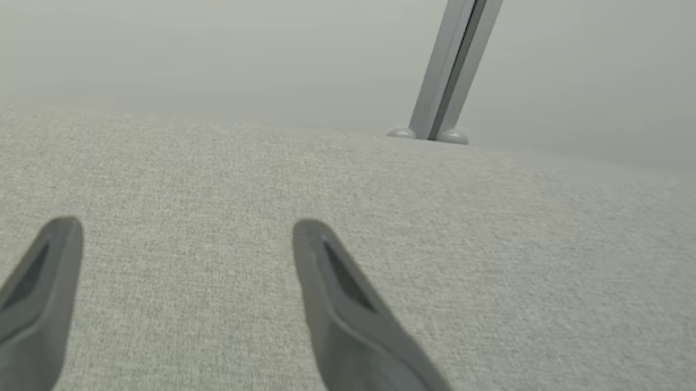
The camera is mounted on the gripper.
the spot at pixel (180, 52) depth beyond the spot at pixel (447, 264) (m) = 0.363
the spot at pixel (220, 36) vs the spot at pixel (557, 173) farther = spot at pixel (220, 36)
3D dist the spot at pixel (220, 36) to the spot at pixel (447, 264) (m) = 0.468
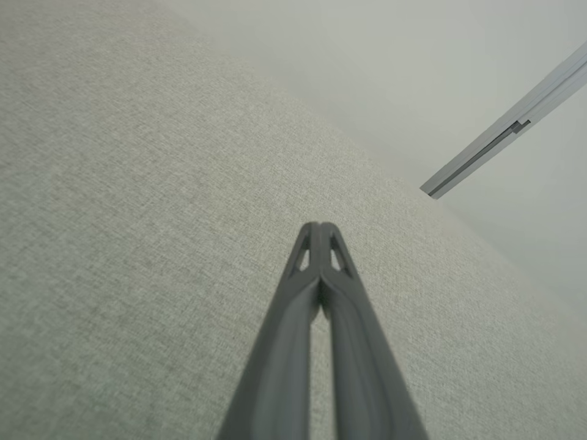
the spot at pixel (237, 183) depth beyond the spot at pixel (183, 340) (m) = 0.074
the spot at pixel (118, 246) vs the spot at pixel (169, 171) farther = spot at pixel (169, 171)
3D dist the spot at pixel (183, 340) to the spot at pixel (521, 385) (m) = 0.280
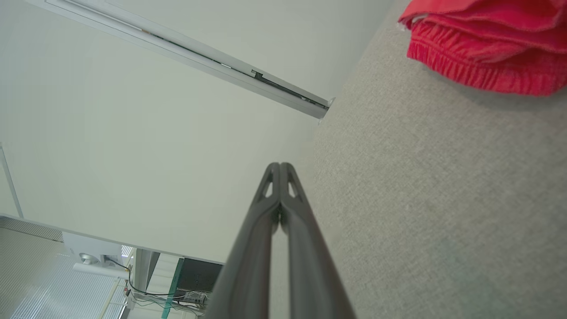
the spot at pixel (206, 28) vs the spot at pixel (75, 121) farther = spot at pixel (75, 121)
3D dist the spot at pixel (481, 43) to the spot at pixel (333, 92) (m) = 0.592
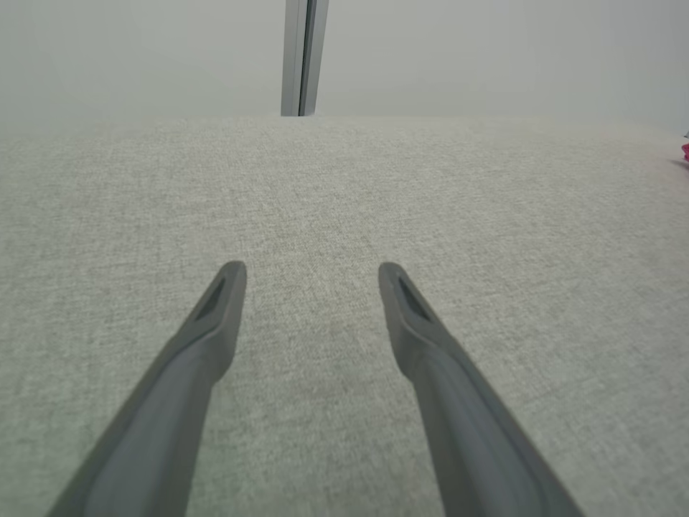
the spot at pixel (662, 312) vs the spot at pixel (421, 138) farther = spot at pixel (421, 138)
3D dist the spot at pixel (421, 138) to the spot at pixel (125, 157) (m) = 0.200
